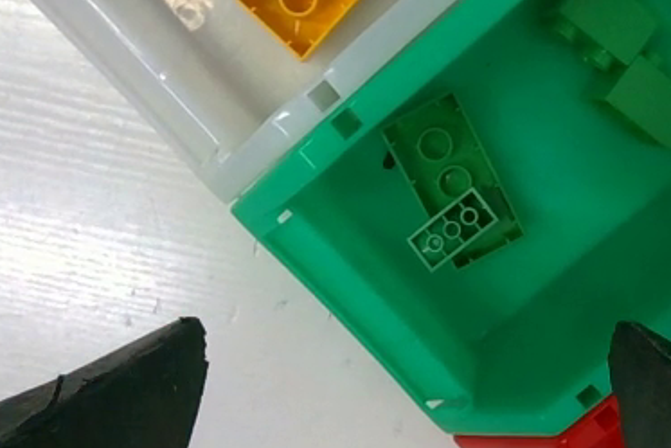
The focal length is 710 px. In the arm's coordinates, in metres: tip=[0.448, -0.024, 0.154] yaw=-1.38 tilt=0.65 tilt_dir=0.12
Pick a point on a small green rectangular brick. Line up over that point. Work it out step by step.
Small green rectangular brick: pixel (653, 103)
Spot straight below the gripper: (402, 217)
Error right in the image ≈ 0.087 m
Error up in the image ≈ 0.045 m
Image right, in the arm's axes = (cos(yaw), sin(yaw)) = (cos(-1.38), sin(-1.38)) = (0.190, -0.982)
Image up, in the arm's axes = (-sin(yaw), cos(yaw)) = (0.982, 0.190)
Move = error right * image right + error up * image up = 0.087 * (0.190, -0.982) + 0.045 * (0.982, 0.190) = (0.061, -0.077) m
Target = tip + move = (0.448, -0.024) + (0.061, -0.077) = (0.509, -0.101) m
Distance to move = sqrt(0.061^2 + (-0.077)^2) = 0.098 m
Lined up already (within 0.02 m)? 0.098 >= 0.02, so no
